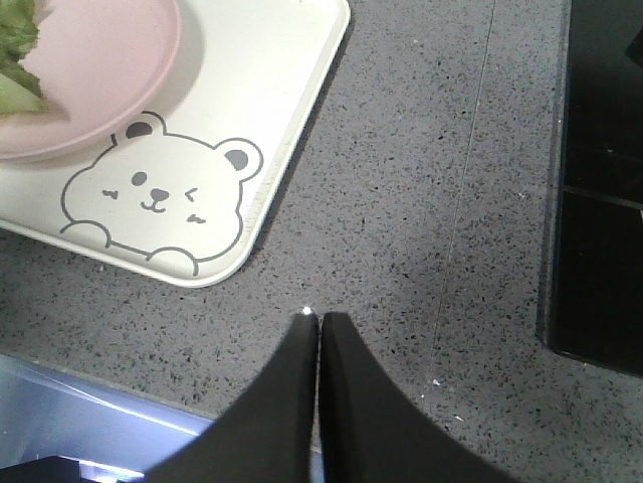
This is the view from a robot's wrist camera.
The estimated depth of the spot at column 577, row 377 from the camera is 0.259 metres.
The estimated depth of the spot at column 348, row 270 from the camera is 0.285 metres.
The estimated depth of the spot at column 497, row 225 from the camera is 0.302 metres.
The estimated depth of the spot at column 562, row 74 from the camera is 0.365 metres.
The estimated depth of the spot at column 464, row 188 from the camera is 0.315 metres.
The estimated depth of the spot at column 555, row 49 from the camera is 0.382 metres.
